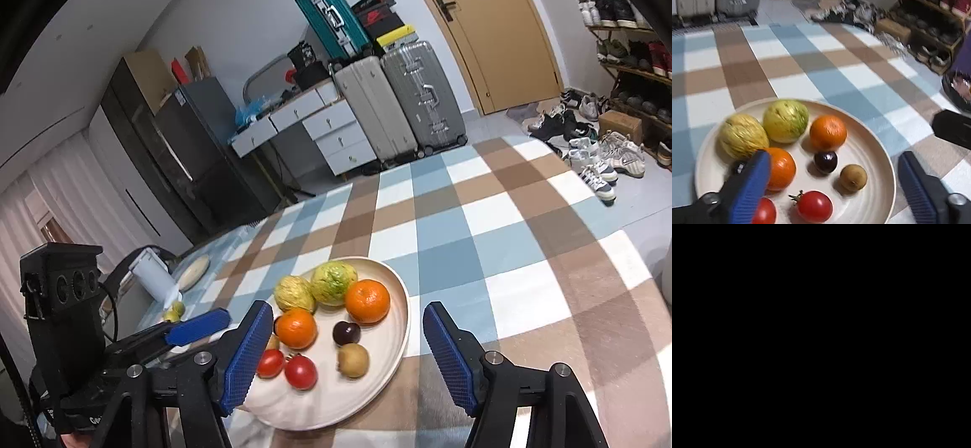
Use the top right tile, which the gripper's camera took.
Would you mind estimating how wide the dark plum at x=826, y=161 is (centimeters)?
About 2.4 cm.
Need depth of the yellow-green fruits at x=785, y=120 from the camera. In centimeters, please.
About 22.7 cm.
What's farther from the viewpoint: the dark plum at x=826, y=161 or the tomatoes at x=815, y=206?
The dark plum.
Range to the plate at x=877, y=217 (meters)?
About 0.190 m.
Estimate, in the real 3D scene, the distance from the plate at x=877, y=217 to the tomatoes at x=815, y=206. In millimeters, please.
About 63 mm.
